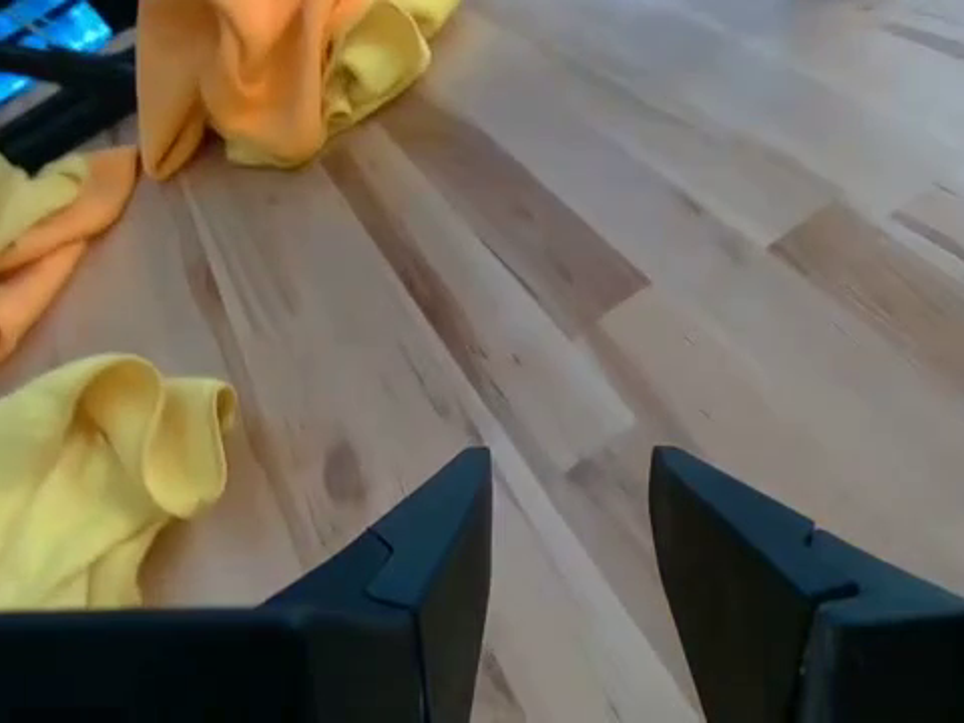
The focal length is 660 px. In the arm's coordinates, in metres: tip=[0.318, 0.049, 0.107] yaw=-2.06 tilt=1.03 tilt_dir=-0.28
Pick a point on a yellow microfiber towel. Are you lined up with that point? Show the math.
Yellow microfiber towel: at (17, 515)
Spot straight below the gripper: (683, 640)
Gap right in the image ≈ -0.259 m
Gap up in the image ≈ 0.059 m
Image right, in the arm's axes = (cos(yaw), sin(yaw)) = (cos(-2.06), sin(-2.06)) = (-0.470, -0.883)
Image up, in the arm's axes = (-sin(yaw), cos(yaw)) = (0.883, -0.470)
Move = gap right * image right + gap up * image up = -0.259 * (-0.470, -0.883) + 0.059 * (0.883, -0.470) = (0.174, 0.201) m
Goal = tip + move = (0.318, 0.049) + (0.174, 0.201) = (0.492, 0.250) m
Distance to move = sqrt(0.174^2 + 0.201^2) = 0.266 m
Lined up (within 0.02 m)? 0.266 >= 0.02, so no
